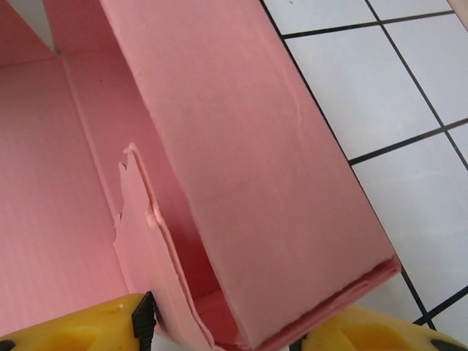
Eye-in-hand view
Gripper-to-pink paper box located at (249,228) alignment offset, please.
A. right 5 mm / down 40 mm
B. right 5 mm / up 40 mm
B.
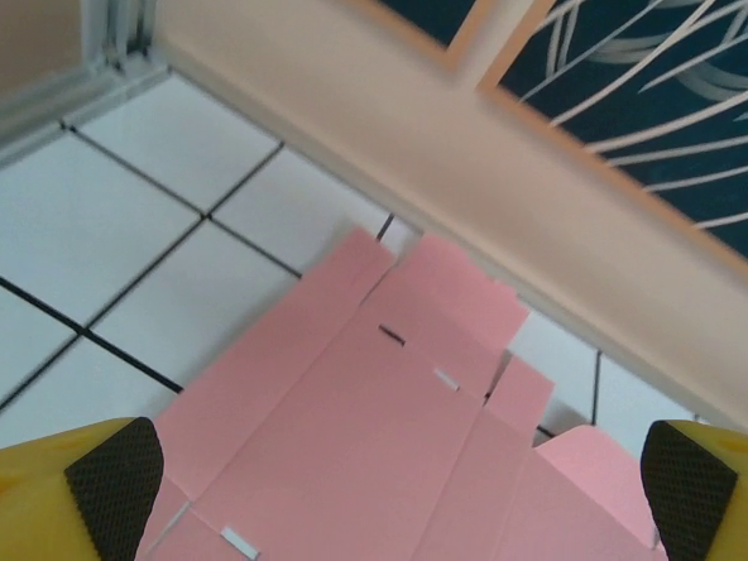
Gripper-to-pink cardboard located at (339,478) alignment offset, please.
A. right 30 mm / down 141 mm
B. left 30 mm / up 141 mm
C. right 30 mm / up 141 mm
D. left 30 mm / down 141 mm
D.
